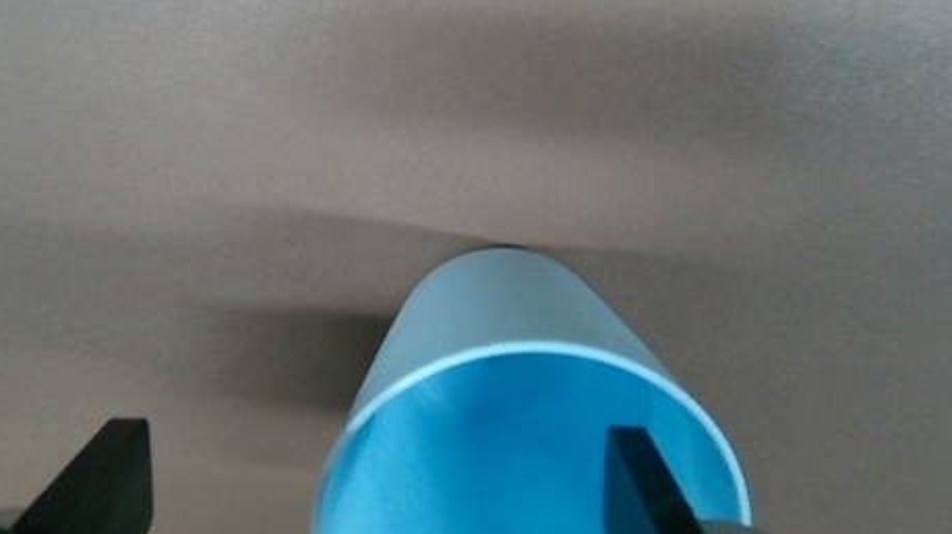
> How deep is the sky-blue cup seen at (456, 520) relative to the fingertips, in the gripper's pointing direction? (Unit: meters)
0.023
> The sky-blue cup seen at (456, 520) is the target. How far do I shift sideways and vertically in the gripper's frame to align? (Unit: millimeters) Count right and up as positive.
(+17, -23)
